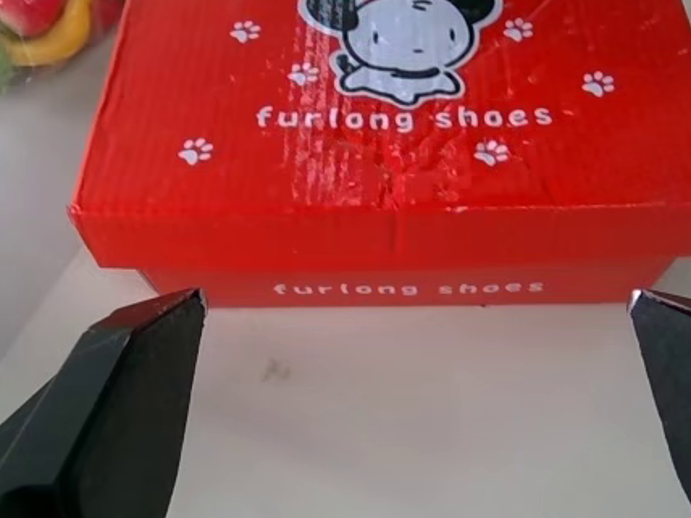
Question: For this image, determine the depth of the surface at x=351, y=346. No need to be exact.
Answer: 23 centimeters

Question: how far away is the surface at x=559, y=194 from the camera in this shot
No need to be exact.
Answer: 19 centimeters

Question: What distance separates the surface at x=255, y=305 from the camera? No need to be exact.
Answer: 25 centimeters

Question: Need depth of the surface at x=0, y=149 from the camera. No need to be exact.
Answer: 31 centimeters

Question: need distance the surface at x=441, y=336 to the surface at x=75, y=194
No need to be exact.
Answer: 13 centimeters

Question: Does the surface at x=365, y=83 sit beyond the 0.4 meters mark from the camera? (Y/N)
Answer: N

